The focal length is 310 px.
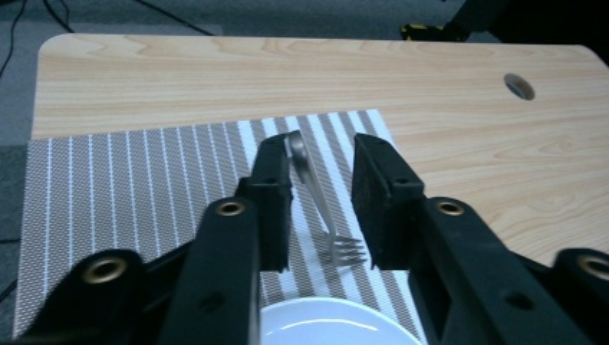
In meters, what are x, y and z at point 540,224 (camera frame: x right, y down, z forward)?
(0.241, 0.054, 0.312)

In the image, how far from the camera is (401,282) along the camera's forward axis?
0.793 feet

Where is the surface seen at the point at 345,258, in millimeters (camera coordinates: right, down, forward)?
(32, 66, 237)

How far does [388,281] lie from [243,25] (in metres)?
1.302

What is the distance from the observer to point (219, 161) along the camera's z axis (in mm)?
252

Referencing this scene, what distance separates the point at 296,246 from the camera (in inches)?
9.23

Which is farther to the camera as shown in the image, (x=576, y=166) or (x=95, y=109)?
(x=576, y=166)

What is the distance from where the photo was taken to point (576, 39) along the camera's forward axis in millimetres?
1083

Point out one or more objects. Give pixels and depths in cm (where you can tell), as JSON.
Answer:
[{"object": "fork", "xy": [316, 194]}, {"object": "striped placemat", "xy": [129, 194], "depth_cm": 22.2}]

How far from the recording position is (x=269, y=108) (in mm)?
291

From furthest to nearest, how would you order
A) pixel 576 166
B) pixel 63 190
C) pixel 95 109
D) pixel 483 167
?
pixel 576 166 > pixel 483 167 > pixel 95 109 > pixel 63 190

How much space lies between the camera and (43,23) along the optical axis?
1077 millimetres

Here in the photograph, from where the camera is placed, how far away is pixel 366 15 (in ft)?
5.127

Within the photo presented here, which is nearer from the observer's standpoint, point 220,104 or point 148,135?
point 148,135

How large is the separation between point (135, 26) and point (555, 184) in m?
1.353

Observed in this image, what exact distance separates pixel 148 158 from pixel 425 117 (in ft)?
0.921

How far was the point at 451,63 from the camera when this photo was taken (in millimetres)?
408

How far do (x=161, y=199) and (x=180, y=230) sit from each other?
0.028m
